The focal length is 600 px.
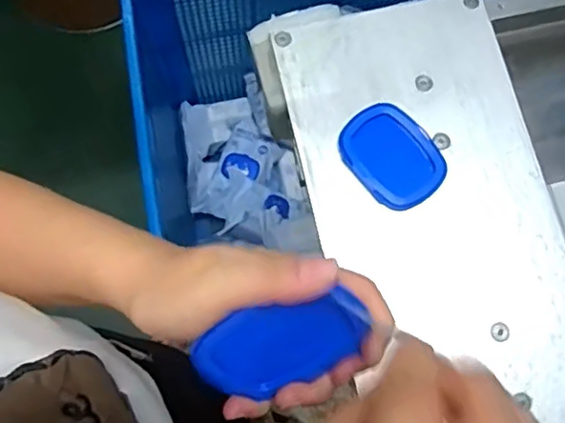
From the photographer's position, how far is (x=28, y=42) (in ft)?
5.48

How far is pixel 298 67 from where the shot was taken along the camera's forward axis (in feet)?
1.58

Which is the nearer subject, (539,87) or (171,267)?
(171,267)

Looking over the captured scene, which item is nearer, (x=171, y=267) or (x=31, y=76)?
(x=171, y=267)

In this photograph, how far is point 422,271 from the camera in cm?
45.5

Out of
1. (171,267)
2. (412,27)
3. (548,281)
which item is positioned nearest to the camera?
(171,267)

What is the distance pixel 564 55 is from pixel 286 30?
0.26m

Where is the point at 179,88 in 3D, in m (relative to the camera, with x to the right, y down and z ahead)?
(-0.245, -0.296, 1.436)

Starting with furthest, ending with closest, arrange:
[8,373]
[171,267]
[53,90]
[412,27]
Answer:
1. [53,90]
2. [412,27]
3. [171,267]
4. [8,373]

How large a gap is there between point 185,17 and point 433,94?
76.9cm

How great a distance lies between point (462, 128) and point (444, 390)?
0.30 metres

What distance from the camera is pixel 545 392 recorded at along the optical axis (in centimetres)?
41.8

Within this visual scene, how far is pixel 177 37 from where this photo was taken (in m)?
1.28

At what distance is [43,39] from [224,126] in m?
0.63

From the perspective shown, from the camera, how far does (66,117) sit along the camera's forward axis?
1.72 meters

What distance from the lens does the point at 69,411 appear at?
0.813 feet

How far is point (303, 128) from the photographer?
18.35 inches

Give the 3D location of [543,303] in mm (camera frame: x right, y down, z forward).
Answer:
(188, 66, 432)

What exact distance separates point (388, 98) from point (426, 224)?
10.3 centimetres

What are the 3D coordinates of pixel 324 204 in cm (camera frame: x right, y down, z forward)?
(3.2, -0.6, 46.3)

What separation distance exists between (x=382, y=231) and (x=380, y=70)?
5.06 inches

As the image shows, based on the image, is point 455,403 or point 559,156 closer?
point 455,403

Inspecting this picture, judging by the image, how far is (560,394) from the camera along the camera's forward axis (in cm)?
41.7
